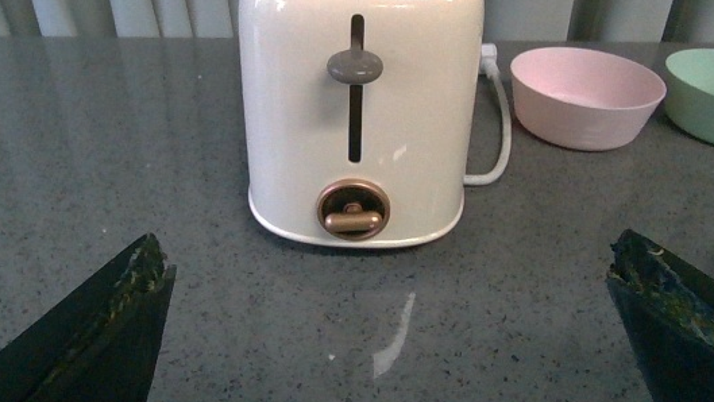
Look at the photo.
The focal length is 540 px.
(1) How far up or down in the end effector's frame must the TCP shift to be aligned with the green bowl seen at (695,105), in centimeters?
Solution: 12.5 centimetres down
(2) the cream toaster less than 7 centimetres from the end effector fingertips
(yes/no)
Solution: No
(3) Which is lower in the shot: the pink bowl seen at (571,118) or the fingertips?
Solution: The fingertips
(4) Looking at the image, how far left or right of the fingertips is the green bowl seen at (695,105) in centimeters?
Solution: 27.6 centimetres to the right
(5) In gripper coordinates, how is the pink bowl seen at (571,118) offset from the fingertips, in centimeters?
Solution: 16.8 centimetres to the right, 12.2 centimetres down and 26.6 centimetres forward
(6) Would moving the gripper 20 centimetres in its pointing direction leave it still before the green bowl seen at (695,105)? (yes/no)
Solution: Yes
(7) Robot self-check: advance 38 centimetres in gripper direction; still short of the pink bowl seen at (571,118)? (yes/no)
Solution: No
